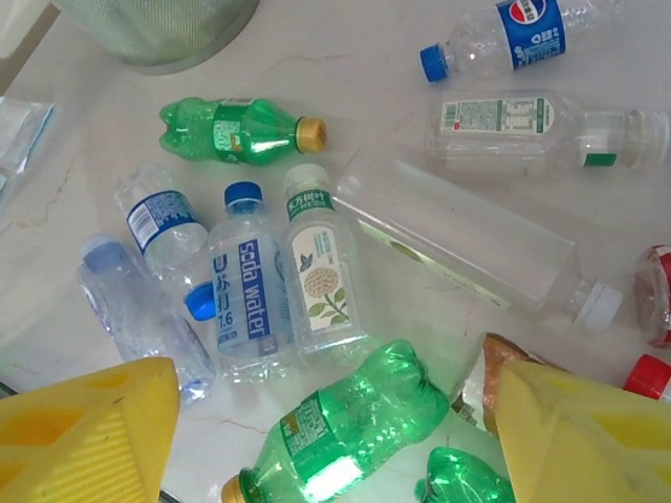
What's the planar correction from the current tool axis to the blue label seen at (530, 15) (cm)? Use signs: + is right and up.

+15.1, +4.6

Which way is the crushed green plastic bottle seen at (251, 132) from the fingertips, left or right, and how far (cm)? Count right as positive.

-7.3

gripper pushed 7.8 cm where it points... still short of the blue-labelled bottle seen at (256, 346)? Write 1 for yes and 0 for no.

1

Is the blue-labelled bottle seen at (256, 346) on the gripper's right or left side?

left

